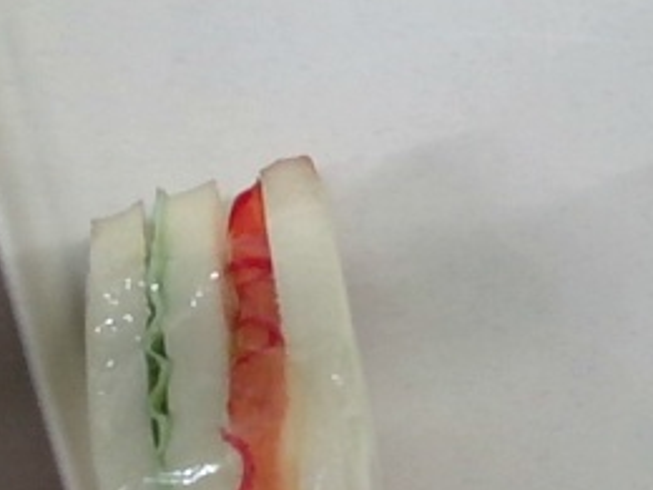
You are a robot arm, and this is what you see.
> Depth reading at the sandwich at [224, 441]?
15.2cm
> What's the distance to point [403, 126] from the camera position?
23.0cm
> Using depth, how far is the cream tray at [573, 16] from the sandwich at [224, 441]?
13.3cm
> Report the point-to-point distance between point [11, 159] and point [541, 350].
13.3cm
